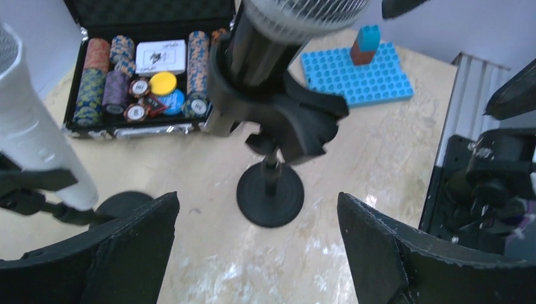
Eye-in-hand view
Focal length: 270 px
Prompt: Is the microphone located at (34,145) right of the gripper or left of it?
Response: left

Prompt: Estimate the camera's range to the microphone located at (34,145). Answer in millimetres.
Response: 175

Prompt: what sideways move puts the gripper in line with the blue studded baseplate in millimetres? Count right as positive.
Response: +199

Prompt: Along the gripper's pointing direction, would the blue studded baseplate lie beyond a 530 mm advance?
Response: No

